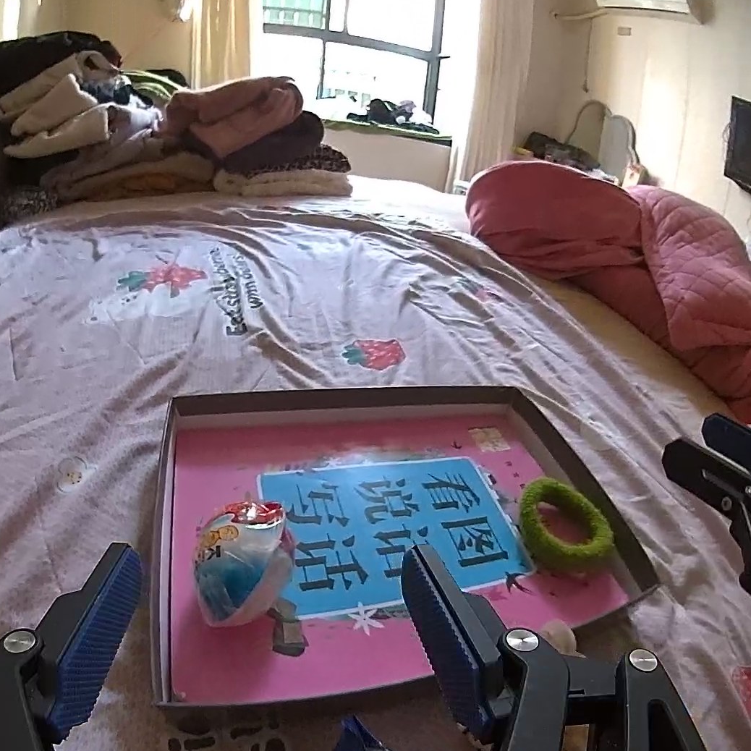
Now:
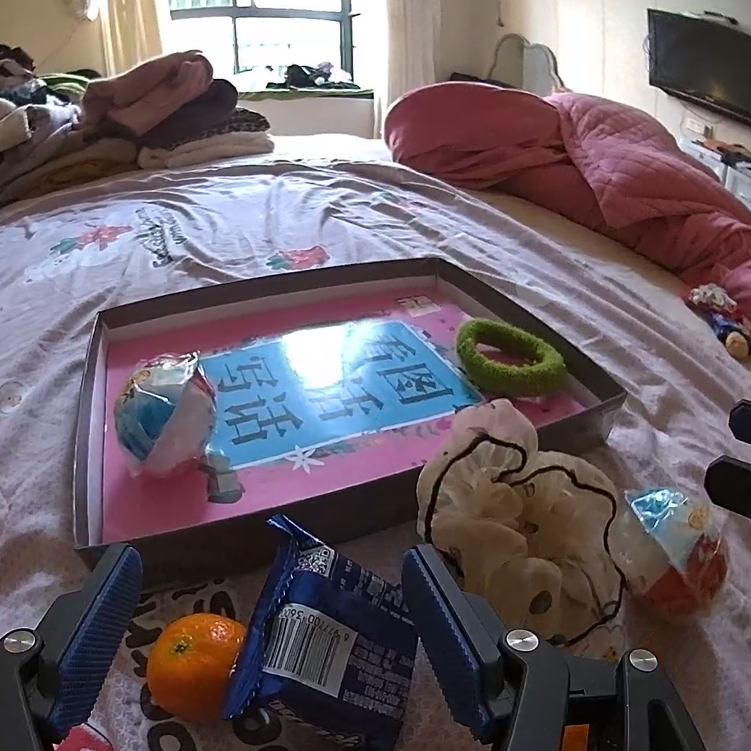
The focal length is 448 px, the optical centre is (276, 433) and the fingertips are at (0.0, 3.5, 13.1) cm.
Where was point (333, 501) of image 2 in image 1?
[393, 688]
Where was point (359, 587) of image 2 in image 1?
out of view
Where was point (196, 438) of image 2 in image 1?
[272, 597]
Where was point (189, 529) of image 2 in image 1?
[259, 703]
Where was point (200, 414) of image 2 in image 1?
[282, 579]
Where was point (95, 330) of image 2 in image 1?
[167, 416]
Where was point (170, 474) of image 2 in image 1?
[241, 625]
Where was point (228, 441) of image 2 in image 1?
[296, 586]
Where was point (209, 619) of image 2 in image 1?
out of view
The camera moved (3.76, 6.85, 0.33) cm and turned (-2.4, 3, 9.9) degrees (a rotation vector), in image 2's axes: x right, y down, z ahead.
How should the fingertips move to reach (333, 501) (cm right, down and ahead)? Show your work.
Same point in image 1: (393, 688)
Lens distortion: too large to triangulate
Estimated depth: about 17.2 cm
Right of the camera = (x - centre x) * depth / focal length = (333 - 276) * 17.2 / 448 = 2.2 cm
Down from the camera = (y - centre y) * depth / focal length = (501 - 433) * 17.2 / 448 = 2.6 cm
Offset = (right, down, depth) - fingertips = (2.2, 2.6, 17.2) - (0.0, 3.5, 13.1) = (2.2, -0.9, 4.1) cm
If I closed now, would that point be between the fingertips? no
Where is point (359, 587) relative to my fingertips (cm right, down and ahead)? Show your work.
Same point in image 1: out of view, so can't triangulate
Estimated depth: about 13.3 cm
Right of the camera: about 2.6 cm
Down from the camera: about 4.9 cm
Offset = (right, down, depth) - fingertips = (2.6, 4.9, 13.3) - (0.0, 3.5, 13.1) = (2.6, 1.4, 0.2) cm
If I closed now, would that point be between the fingertips? maybe
